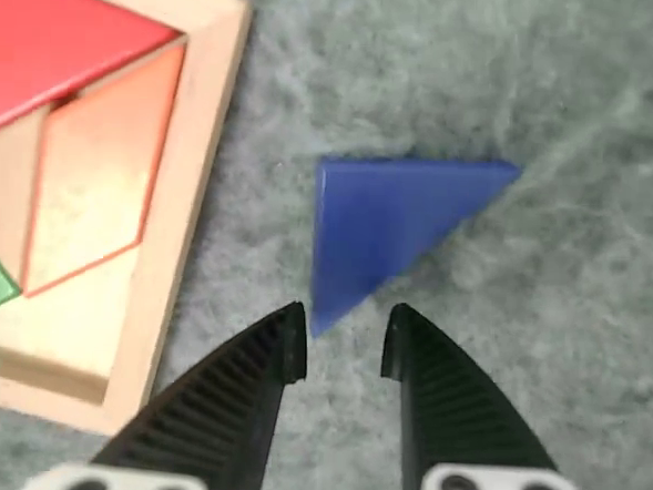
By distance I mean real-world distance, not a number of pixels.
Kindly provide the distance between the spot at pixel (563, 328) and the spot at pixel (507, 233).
3.3 cm

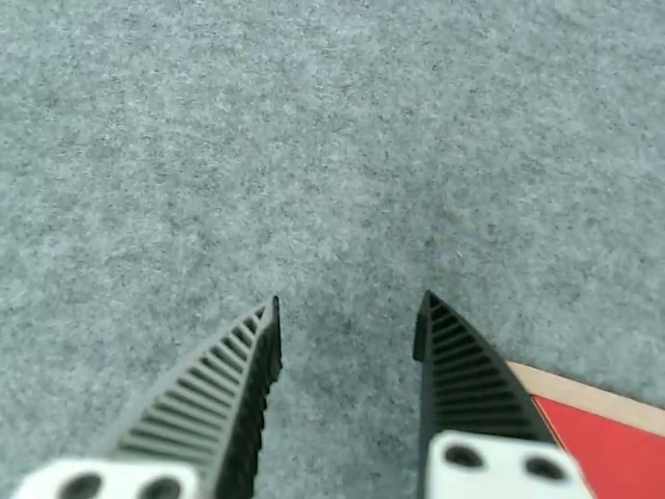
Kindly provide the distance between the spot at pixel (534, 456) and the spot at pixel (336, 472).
9.6 cm

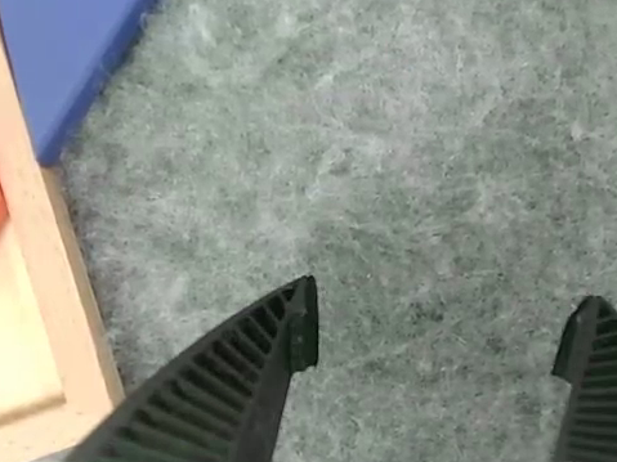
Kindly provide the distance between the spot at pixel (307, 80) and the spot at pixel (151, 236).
5.9 cm

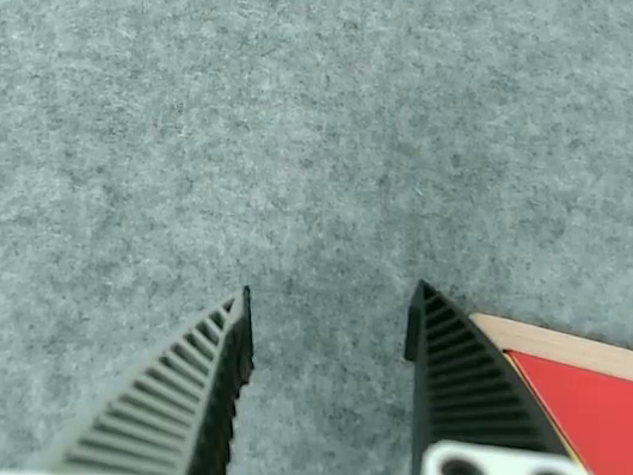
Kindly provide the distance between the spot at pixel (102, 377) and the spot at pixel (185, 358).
6.0 cm

